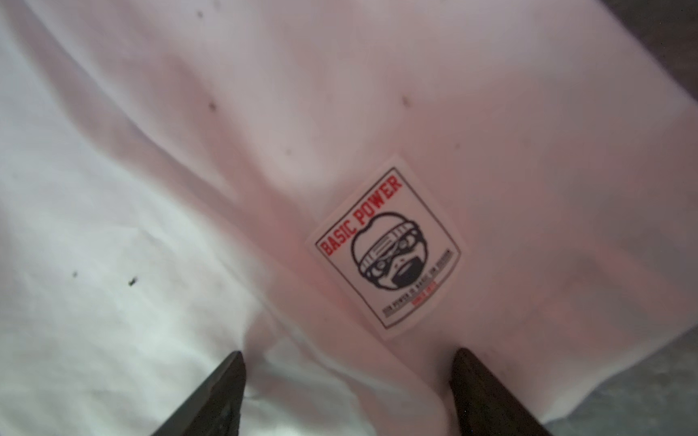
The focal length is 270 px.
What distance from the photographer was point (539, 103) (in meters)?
0.087

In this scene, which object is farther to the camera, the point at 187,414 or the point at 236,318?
the point at 236,318

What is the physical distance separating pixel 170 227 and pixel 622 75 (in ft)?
0.496

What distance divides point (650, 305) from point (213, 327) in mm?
149

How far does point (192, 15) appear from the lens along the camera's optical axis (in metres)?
0.083

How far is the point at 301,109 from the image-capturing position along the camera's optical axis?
0.088 meters

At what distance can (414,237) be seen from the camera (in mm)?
94

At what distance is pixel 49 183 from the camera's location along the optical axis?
0.284 ft

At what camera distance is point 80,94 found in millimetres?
82

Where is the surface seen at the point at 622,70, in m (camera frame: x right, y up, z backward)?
(0.085, 0.043, -0.085)

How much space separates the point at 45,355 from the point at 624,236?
207 mm

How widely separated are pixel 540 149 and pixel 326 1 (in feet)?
0.268

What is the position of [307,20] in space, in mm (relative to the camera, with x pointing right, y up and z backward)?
(-13, 59, -84)

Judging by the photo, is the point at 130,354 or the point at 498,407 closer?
the point at 498,407

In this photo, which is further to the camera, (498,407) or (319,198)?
(319,198)

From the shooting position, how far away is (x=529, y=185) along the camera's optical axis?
0.091 meters

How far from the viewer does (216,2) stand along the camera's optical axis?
83mm

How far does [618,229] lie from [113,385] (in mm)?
183

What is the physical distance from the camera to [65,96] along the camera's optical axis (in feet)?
0.269

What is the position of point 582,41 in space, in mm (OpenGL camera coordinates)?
(72, 52, -84)
